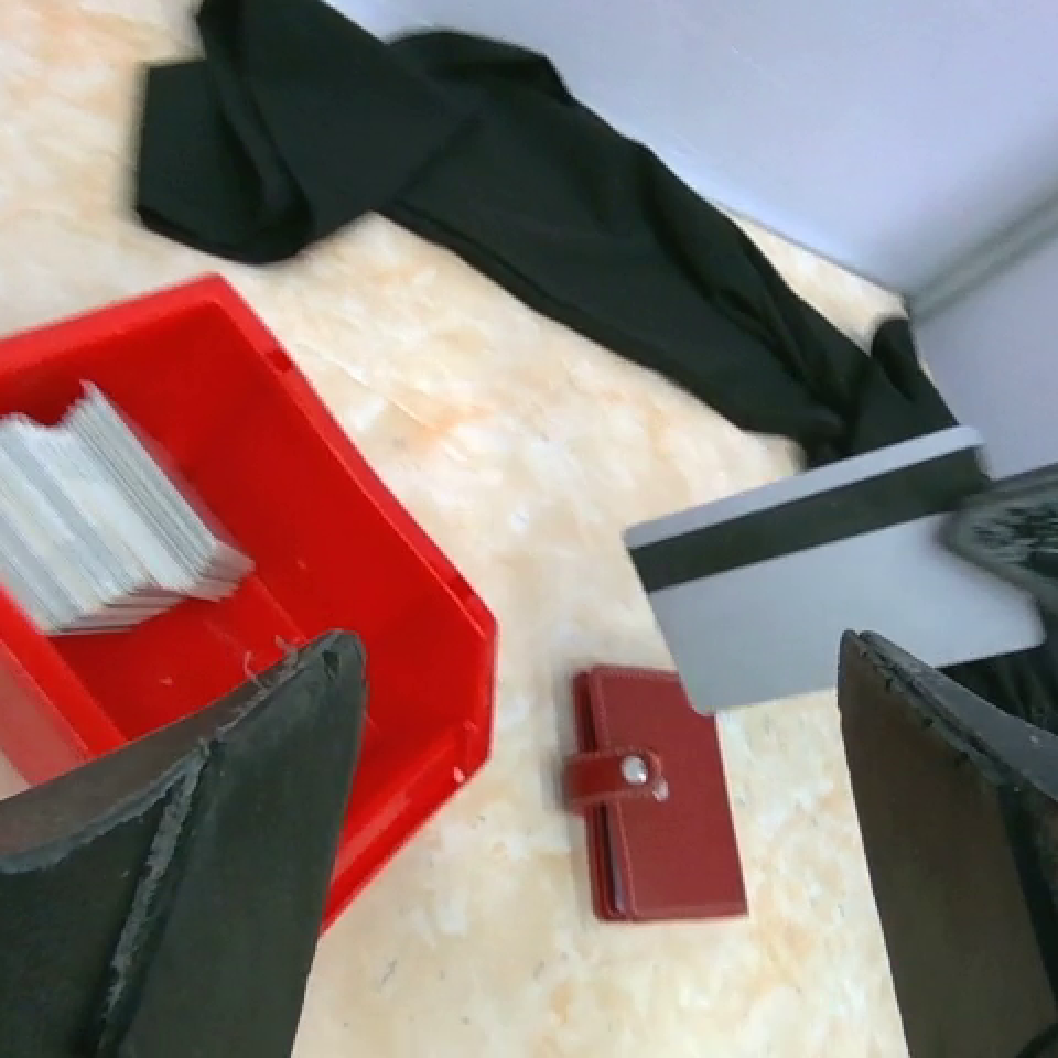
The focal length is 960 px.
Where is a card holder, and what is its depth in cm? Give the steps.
Location: (642, 772)
Edge pixels: (624, 669), (669, 919)
Apparent size = √((669 − 624)² + (919 − 669)²) = 254 px
True size ≈ 10.2 cm
Depth = focal length × true size ÷ apparent size = 960 × 10.2 ÷ 254 = 38.6 cm
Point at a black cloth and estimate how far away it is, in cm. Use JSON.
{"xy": [318, 126], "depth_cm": 43.8}
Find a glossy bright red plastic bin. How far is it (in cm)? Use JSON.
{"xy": [65, 695], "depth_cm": 21.4}
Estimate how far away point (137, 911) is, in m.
0.076
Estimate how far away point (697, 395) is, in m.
0.583
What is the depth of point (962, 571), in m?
0.210
